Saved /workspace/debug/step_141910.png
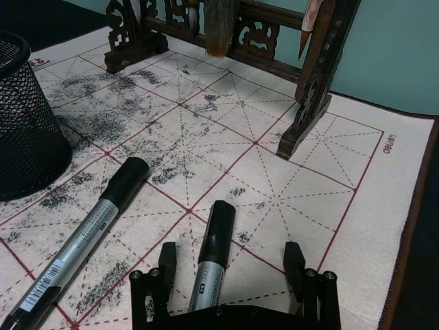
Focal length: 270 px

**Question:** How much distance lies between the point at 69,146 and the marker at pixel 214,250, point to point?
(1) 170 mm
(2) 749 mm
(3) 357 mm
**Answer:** 1

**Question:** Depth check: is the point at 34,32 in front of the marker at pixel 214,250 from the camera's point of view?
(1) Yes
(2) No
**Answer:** 2

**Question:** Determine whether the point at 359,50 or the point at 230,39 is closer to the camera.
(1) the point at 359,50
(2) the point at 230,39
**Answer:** 2

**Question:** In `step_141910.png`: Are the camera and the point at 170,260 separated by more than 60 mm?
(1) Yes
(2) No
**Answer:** 1

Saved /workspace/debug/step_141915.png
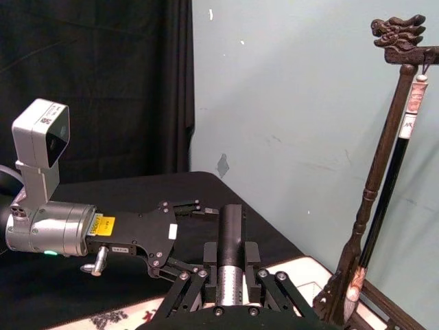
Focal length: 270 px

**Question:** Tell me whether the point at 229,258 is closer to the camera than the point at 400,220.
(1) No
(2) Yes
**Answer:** 2

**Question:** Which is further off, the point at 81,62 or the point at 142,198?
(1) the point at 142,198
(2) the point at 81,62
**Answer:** 2

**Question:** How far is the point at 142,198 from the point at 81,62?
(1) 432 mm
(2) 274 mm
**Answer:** 1

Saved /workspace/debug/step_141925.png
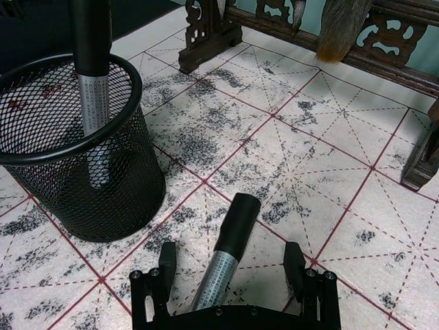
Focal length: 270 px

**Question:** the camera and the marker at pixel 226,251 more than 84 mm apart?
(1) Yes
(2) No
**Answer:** 1

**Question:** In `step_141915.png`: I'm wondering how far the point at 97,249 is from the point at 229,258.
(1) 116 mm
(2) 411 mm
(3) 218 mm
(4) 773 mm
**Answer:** 3

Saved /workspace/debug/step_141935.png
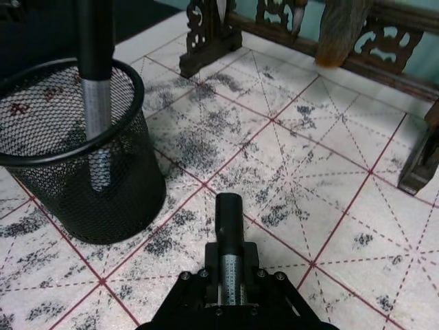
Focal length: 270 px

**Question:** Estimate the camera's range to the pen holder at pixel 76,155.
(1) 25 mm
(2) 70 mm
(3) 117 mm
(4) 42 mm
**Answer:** 3

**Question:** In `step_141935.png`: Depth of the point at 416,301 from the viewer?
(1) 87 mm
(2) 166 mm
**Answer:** 2

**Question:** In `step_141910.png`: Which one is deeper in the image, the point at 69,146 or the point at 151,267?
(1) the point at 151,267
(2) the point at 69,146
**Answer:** 2

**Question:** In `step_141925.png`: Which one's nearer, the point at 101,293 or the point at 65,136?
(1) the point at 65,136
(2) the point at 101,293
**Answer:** 2

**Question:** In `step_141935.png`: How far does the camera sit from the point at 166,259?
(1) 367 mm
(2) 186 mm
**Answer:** 2

